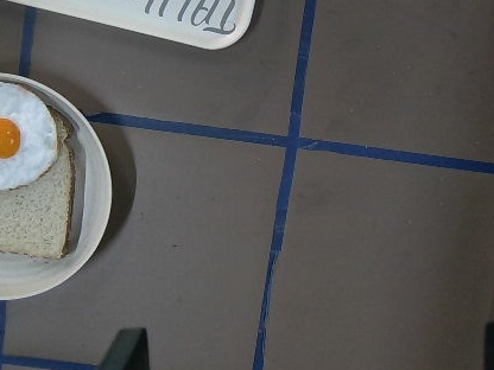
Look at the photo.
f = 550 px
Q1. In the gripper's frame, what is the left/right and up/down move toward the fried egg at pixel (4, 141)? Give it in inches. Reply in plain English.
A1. Aligning the claw with the fried egg at pixel (4, 141) in the gripper's own frame takes 9 inches left and 1 inch up.

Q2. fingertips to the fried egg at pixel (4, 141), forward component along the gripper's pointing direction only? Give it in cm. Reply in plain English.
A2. Depth-wise, along the approach, the fried egg at pixel (4, 141) lies in front of the fingers by 31 centimeters.

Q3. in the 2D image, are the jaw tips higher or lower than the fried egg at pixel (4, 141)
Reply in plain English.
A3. In the 2D image, the jaw tips appear lower than the fried egg at pixel (4, 141).

